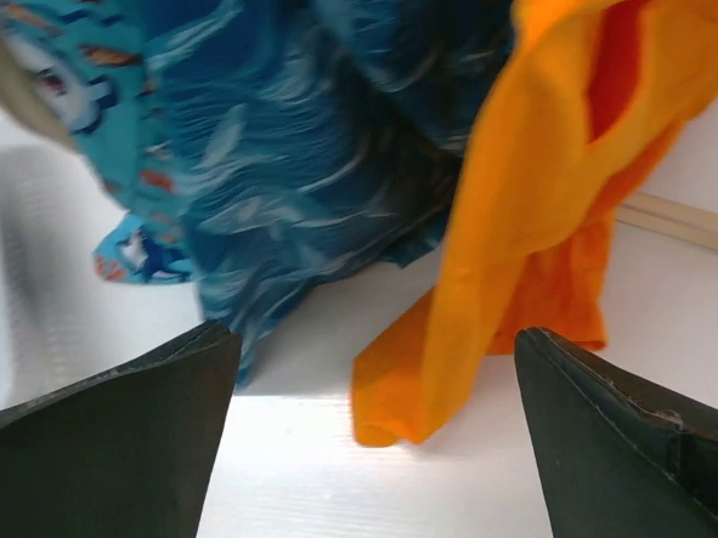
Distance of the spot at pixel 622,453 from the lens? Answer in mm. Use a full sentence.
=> Looking through the camera, the spot at pixel 622,453 is about 81mm away.
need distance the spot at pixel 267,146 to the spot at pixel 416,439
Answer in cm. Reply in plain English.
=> Straight-line distance, the spot at pixel 267,146 to the spot at pixel 416,439: 25.1cm.
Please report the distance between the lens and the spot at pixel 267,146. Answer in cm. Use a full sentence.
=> The spot at pixel 267,146 sits 21.5cm from the camera.
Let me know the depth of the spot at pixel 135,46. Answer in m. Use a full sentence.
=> The camera is separated from the spot at pixel 135,46 by 0.219m.
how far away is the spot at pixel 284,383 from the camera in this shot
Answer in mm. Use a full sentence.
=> Seen from the camera, the spot at pixel 284,383 lies at a depth of 472mm.
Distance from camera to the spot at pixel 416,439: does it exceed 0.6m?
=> no
